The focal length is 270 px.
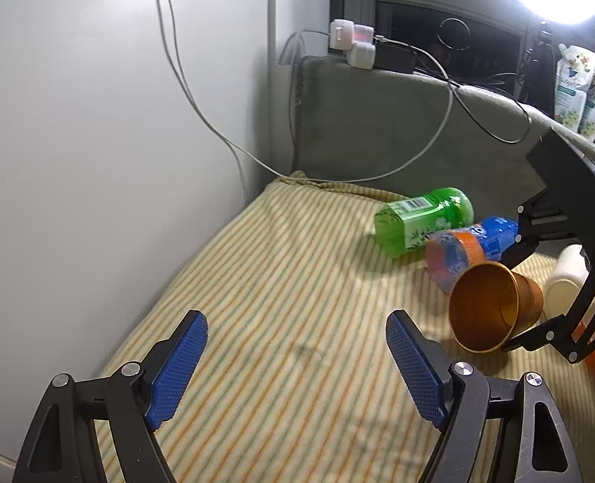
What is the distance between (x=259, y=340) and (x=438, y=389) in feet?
0.57

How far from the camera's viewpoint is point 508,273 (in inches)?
7.36

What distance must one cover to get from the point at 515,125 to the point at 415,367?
1.322 ft

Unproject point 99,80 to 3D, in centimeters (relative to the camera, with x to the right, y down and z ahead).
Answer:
(-16.7, -13.5, 15.2)

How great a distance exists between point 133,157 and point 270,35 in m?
0.31

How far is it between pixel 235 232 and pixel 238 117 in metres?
0.18

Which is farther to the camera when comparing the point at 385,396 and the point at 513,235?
the point at 513,235

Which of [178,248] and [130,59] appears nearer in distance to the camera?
[130,59]

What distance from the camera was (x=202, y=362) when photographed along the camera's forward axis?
7.70 inches

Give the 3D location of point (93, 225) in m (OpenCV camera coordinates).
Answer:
(-0.184, -0.014, 0.195)

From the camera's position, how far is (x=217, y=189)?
0.37 m

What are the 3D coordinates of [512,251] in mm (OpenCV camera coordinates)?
(190, 9, 185)

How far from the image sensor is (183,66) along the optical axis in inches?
9.30

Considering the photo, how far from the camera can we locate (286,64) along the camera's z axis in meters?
0.38

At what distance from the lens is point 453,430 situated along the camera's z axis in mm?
46

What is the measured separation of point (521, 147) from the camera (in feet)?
0.94

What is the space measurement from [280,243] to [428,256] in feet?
0.55

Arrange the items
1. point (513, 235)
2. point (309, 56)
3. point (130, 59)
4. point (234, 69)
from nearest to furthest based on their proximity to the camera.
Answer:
1. point (130, 59)
2. point (513, 235)
3. point (234, 69)
4. point (309, 56)

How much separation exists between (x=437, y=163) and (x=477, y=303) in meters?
0.24

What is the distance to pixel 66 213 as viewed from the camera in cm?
16.4

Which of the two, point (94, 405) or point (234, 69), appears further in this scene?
point (234, 69)

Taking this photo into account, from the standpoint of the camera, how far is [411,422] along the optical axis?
0.509ft

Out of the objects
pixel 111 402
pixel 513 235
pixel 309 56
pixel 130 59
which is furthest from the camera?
pixel 309 56
